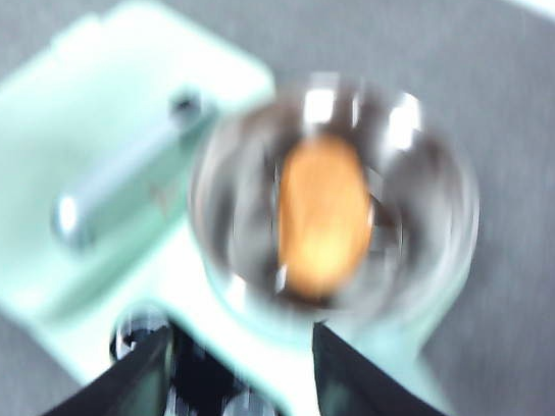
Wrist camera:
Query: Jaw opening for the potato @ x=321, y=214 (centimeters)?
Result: 5.3 cm.
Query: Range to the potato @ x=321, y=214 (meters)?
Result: 0.250 m.
